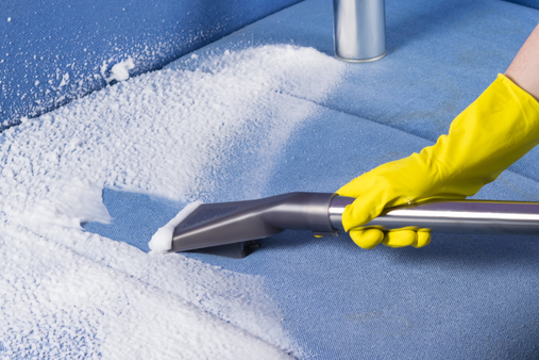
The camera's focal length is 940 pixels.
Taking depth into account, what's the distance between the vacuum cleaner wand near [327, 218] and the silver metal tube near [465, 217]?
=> 6.3 inches.
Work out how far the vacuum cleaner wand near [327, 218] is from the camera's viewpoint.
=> 44.4 inches.
